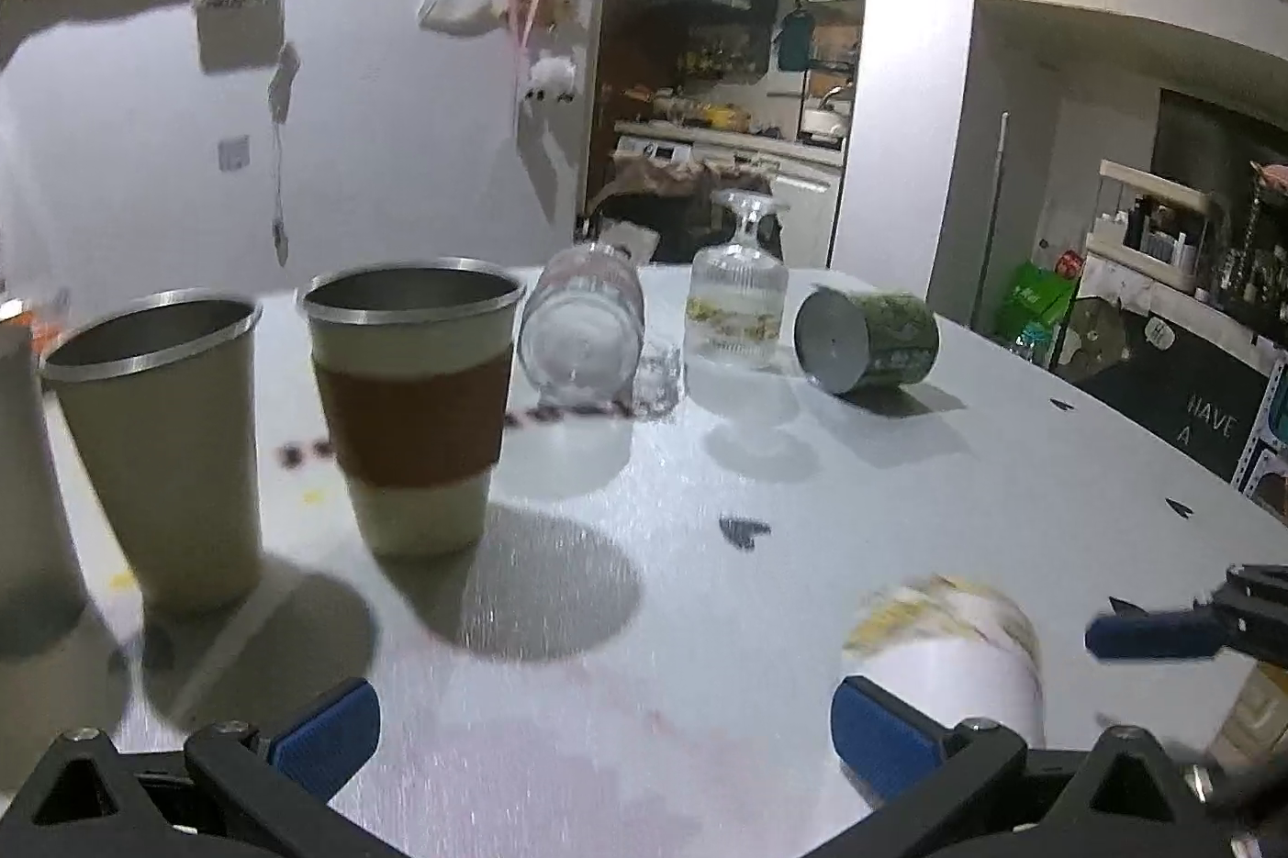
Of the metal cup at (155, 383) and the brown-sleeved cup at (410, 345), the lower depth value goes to the metal cup.
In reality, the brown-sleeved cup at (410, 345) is 6.7 centimeters wide.
